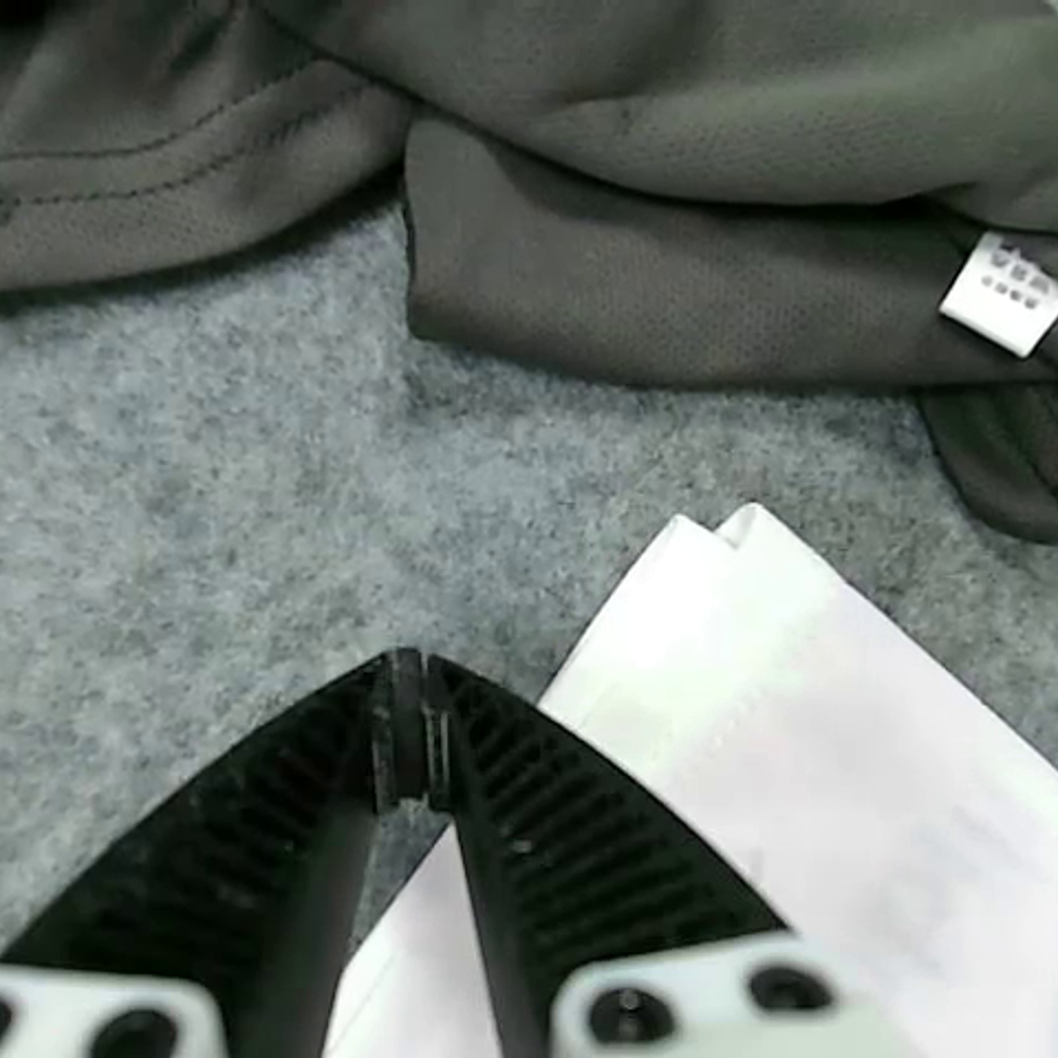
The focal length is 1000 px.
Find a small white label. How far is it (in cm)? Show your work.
Pixel: (1006, 294)
Edges: (961, 267), (1052, 322)
Size in the image = sqrt((1052 - 961)^2 + (322 - 267)^2) = 106 px
Physical size: about 1.4 cm
Distance = focal length * physical size / size in the image = 1000 * 1.4 / 106 = 13.2 cm
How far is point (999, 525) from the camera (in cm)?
16.7
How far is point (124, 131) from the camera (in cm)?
13.9
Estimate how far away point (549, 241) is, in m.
0.14
